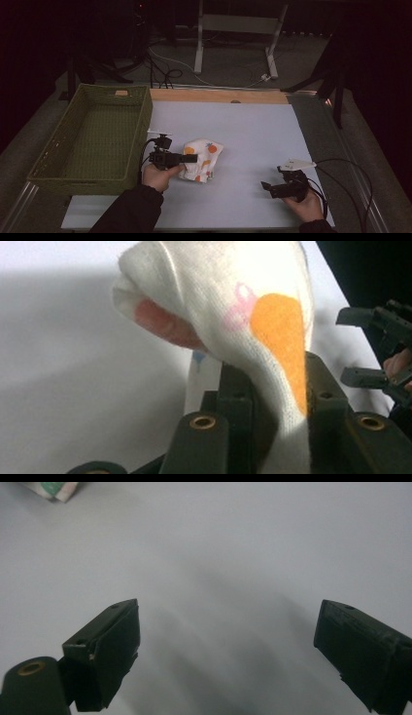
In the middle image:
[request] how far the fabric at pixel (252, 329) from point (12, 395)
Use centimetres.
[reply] 13.1 centimetres
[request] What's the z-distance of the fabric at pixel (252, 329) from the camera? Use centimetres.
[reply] 8.0 centimetres
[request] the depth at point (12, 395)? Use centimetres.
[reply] 15.6 centimetres
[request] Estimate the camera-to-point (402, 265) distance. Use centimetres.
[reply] 61.4 centimetres
